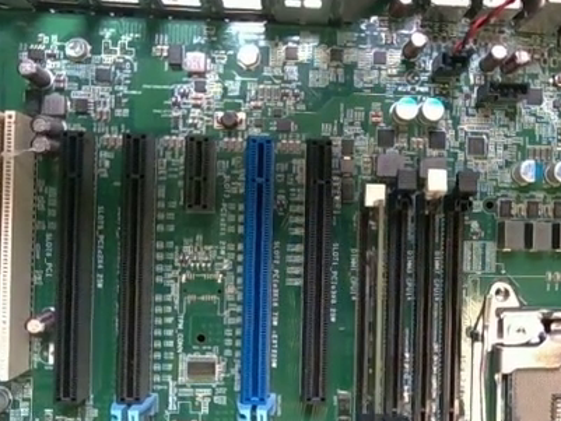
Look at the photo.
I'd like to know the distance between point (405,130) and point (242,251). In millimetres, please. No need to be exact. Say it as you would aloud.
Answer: Seventy-three millimetres
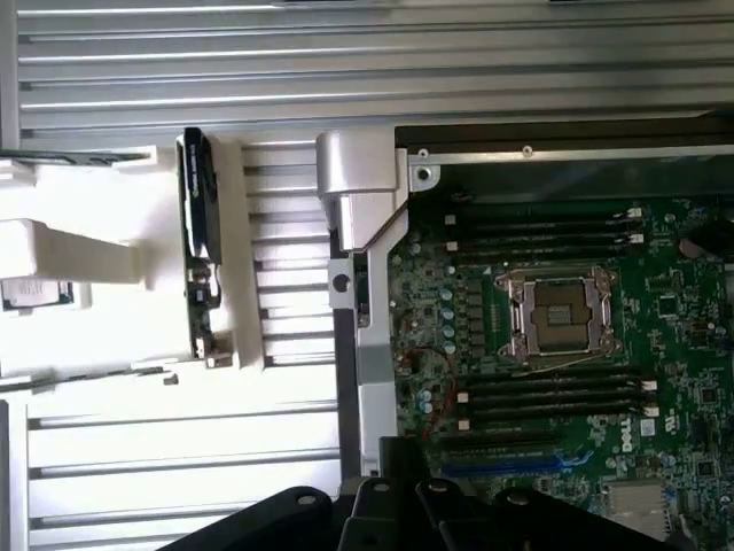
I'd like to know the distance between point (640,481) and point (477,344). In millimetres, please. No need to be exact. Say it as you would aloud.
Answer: One hundred seventy-three millimetres
